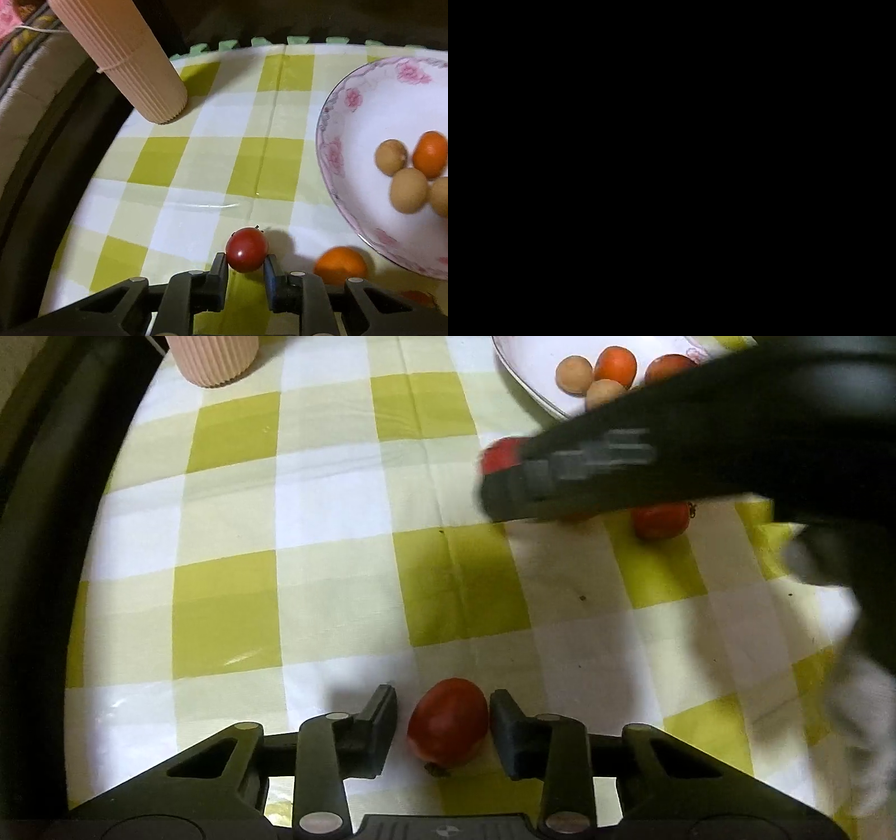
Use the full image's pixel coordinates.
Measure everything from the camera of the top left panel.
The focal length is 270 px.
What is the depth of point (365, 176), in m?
0.176
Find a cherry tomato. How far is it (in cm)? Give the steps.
Location: (246, 250)
Opposite edges: (241, 228), (252, 271)
Apparent size = √((252 - 241)² + (271 - 228)²) = 44 px
True size ≈ 2.3 cm
Depth = focal length × true size / apparent size = 270 × 2.3 / 44 = 14.1 cm
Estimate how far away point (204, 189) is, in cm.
22.2
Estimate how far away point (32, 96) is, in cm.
20.5
